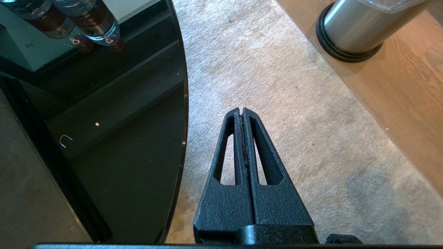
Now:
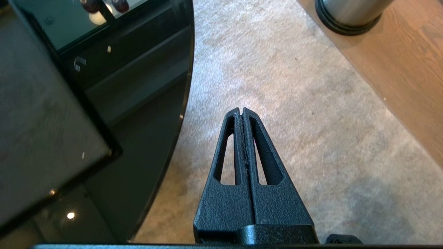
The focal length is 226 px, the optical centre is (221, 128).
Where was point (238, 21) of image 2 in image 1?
[237, 48]
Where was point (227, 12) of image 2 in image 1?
[225, 38]
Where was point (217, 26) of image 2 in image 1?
[215, 53]
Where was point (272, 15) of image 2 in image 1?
[272, 41]
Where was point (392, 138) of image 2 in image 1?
[395, 170]
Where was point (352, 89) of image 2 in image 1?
[353, 119]
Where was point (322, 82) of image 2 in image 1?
[323, 111]
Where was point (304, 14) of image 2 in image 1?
[304, 40]
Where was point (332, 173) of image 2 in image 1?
[333, 207]
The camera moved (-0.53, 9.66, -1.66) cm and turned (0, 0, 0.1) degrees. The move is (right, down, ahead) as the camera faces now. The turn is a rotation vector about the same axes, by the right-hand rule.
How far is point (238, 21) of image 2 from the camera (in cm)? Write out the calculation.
In image 1: (237, 48)
Lens distortion: small
Without the rotation = (237, 48) rotated by (0, 0, -0.1) degrees = (237, 48)
Shift in y = 48 - 21 = 27 px
Pixels from centre = 48 - 128 = -80 px
Depth = (focal length * move down - pixels from centre * move ahead) / shift = (226 * 9.66 - (-80) * (-1.66)) / 27 = (2183.16 - 132.8) / 27 = 2050.36 / 27 = 75.9 cm
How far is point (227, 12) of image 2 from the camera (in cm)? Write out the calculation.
In image 1: (225, 38)
Lens distortion: small
Without the rotation = (225, 38) rotated by (0, 0, -0.1) degrees = (225, 38)
Shift in y = 38 - 12 = 26 px
Pixels from centre = 38 - 128 = -90 px
Depth = (focal length * move down - pixels from centre * move ahead) / shift = (226 * 9.66 - (-90) * (-1.66)) / 26 = (2183.16 - 149.4) / 26 = 2033.76 / 26 = 78.2 cm
